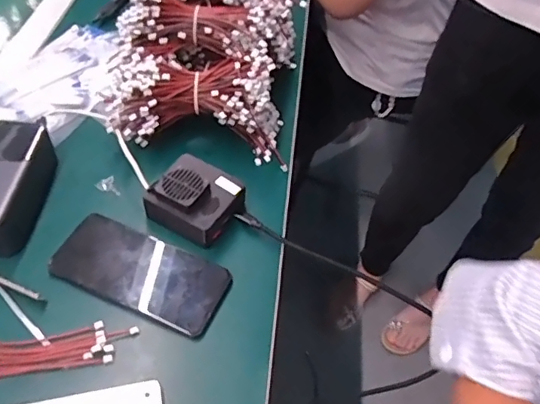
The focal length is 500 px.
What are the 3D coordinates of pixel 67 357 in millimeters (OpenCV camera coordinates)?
(-164, 126, 402)

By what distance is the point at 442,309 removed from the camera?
37.6cm

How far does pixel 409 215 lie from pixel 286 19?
19.08 inches

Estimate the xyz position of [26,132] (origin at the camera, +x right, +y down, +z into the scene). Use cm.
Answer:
(-23.9, -6.8, 48.7)

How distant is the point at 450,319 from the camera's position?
1.183 ft

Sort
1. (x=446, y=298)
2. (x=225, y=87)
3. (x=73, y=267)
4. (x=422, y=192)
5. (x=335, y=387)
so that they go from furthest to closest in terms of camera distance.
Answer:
(x=335, y=387), (x=422, y=192), (x=225, y=87), (x=73, y=267), (x=446, y=298)

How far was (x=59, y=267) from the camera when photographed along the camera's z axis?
447mm

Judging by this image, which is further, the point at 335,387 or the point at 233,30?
the point at 335,387

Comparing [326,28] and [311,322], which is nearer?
[326,28]

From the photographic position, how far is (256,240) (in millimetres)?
489

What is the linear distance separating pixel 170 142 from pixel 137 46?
108 millimetres

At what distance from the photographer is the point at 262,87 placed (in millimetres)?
526

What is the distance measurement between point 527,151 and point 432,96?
0.17 meters

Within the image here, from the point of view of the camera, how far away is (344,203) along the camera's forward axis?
134.4 cm

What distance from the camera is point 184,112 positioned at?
21.03 inches

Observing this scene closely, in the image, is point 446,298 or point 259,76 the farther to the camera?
point 259,76

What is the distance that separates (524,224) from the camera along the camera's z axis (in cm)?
86.5

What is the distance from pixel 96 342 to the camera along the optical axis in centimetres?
40.5

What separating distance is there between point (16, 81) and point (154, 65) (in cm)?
18.7

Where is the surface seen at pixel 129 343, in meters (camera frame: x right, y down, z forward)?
(-0.118, 0.119, 0.417)

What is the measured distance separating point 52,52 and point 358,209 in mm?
931

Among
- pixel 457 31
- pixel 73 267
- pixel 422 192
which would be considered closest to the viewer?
pixel 73 267

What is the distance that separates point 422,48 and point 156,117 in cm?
55.6
